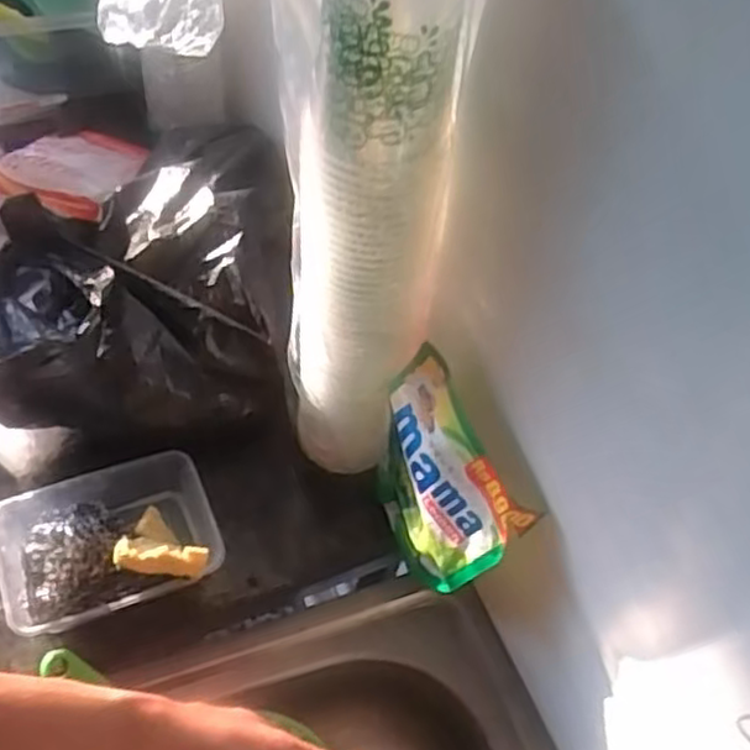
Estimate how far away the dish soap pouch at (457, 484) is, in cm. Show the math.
Endpoints: (394, 382), (498, 563)
Physical span ≈ 16.1 cm
Span in the image = sqrt((498 - 394)^2 + (563 - 382)^2) = 209 px
Focal length ≈ 830 px
Distance = focal length * physical span / span in the image = 830 * 16.1 / 209 = 63.9 cm
